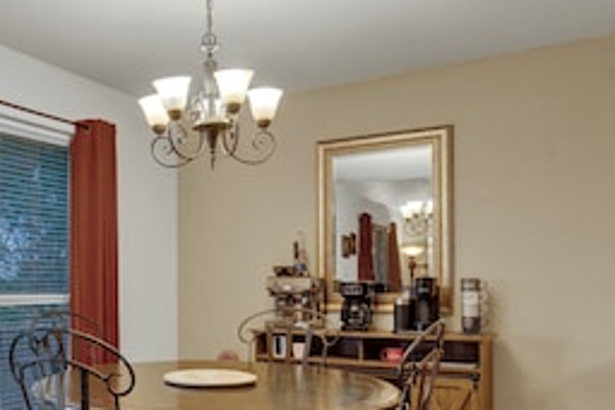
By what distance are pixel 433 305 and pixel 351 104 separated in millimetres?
1366

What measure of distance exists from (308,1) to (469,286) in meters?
1.87

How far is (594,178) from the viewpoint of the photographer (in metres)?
4.19

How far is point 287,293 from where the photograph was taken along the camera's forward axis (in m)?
4.41

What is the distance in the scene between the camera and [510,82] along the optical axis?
4386mm

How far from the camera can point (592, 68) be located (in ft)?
13.9

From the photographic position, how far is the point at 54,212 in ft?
12.9

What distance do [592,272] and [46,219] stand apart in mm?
2983

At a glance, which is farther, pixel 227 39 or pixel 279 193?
pixel 279 193

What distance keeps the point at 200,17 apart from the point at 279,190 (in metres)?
1.63

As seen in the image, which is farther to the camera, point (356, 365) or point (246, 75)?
point (356, 365)

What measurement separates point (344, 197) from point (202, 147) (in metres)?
1.00

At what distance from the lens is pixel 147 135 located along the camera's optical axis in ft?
16.0

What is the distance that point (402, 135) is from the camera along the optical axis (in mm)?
4574

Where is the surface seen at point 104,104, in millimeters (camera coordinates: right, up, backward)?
(-1328, 658, -4453)

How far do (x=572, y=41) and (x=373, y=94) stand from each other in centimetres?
107

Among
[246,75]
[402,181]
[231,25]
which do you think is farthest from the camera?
[402,181]

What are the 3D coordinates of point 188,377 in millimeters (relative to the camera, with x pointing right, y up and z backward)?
(-452, -655, -2573)

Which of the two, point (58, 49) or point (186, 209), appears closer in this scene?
point (58, 49)

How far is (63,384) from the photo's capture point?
1883mm

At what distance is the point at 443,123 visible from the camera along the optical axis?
4.49 m

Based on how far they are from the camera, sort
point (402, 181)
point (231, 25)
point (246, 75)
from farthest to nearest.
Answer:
point (402, 181)
point (231, 25)
point (246, 75)

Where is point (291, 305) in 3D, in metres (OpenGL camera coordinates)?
(-0.12, -0.64, -4.47)
